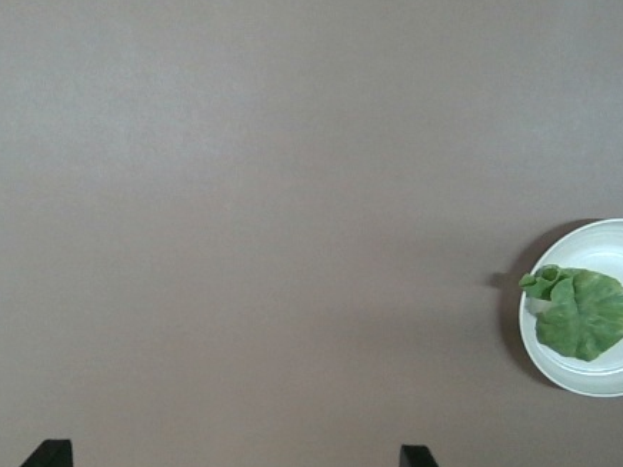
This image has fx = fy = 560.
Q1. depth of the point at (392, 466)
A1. 65.5 cm

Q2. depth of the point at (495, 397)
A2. 64.8 cm

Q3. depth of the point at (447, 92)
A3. 60.6 cm

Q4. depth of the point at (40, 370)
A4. 63.0 cm

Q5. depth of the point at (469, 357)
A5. 64.2 cm

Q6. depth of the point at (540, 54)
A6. 60.5 cm

